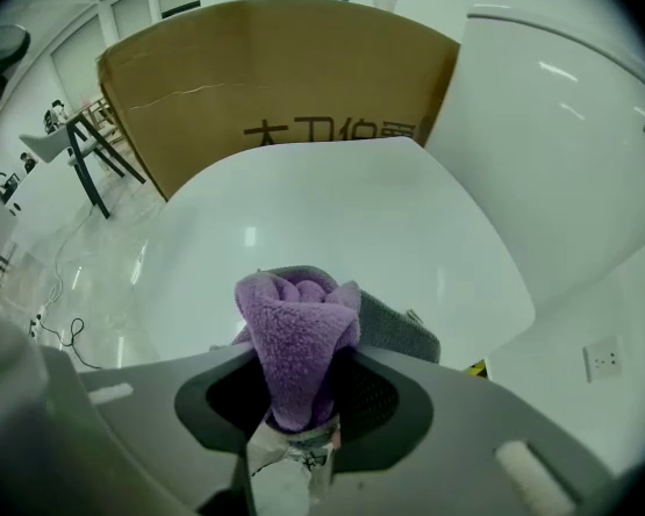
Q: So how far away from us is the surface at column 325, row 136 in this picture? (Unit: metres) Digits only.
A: 0.296
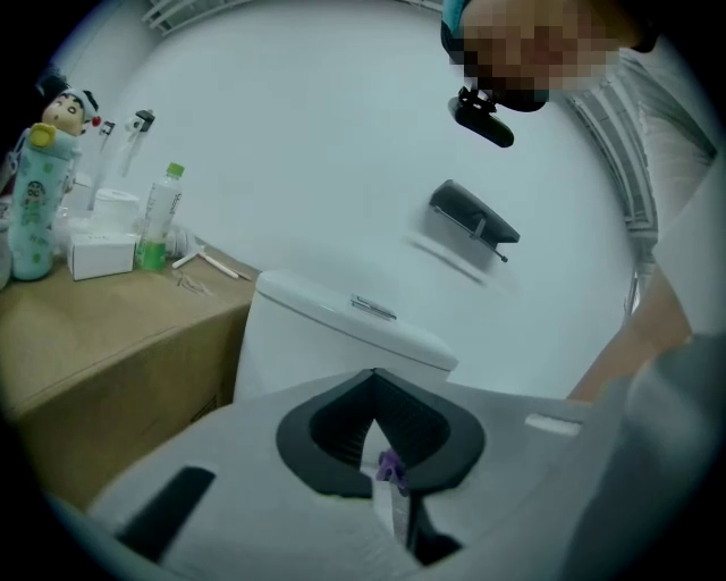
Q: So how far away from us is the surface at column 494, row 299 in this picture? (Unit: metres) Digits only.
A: 0.532
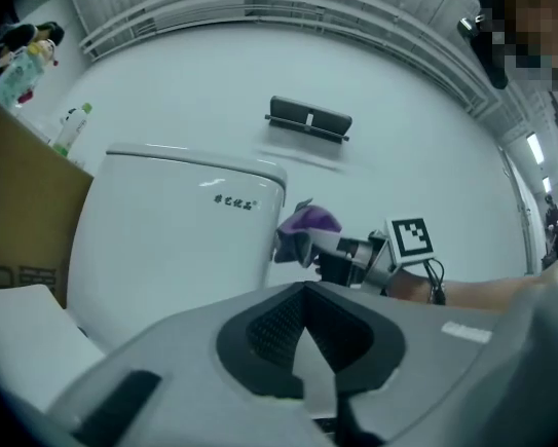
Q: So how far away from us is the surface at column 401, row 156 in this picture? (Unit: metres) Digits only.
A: 0.508
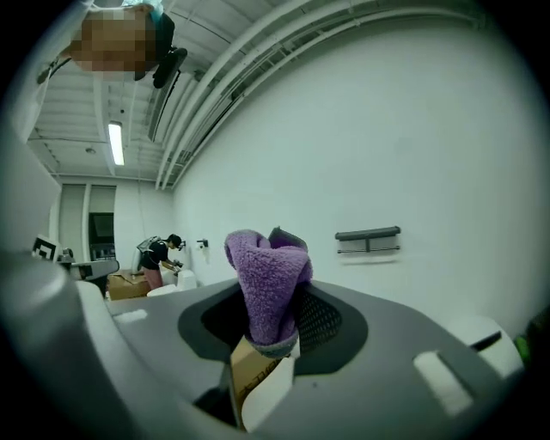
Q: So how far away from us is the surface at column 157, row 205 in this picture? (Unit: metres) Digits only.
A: 2.778
